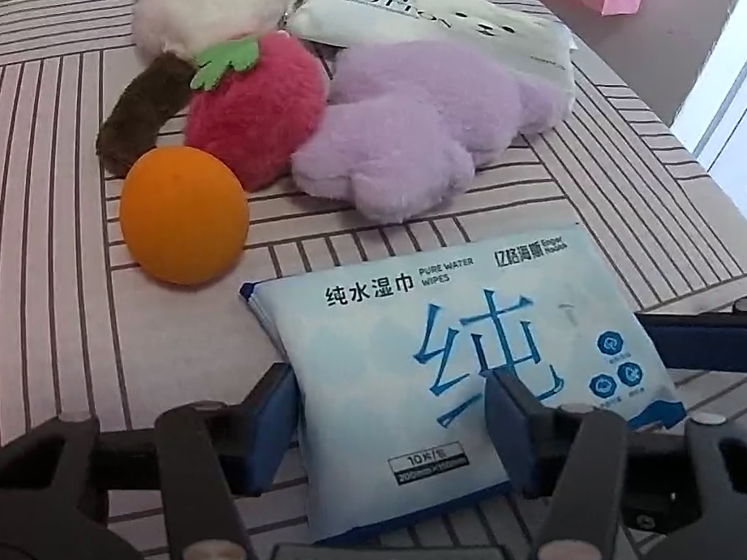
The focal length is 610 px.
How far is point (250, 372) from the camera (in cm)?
17.1
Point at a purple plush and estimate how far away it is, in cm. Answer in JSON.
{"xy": [418, 114], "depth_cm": 20.7}
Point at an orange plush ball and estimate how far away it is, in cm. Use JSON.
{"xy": [183, 210], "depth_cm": 16.7}
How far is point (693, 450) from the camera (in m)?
0.085
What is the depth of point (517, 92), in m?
0.237
